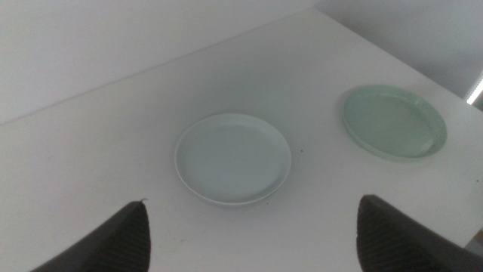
What is the current distance between the fingertips and the white bowl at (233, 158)? Measure in cm.

44.9 cm

